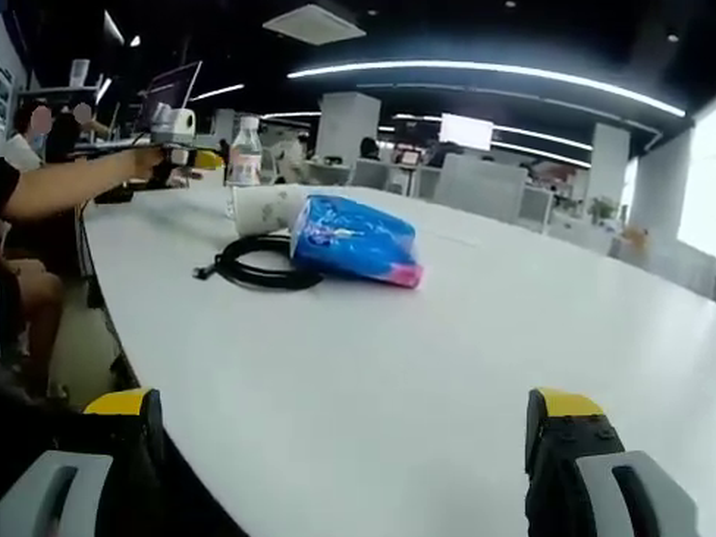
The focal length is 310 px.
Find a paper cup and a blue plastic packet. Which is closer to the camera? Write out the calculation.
Paper cup: pixel (269, 207), depth ≈ 36.9 cm
Blue plastic packet: pixel (341, 235), depth ≈ 31.4 cm
Comparison: 31.4 < 36.9
Answer: blue plastic packet
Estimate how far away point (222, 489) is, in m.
0.096
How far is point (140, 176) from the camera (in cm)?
45.3
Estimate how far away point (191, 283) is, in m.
0.270
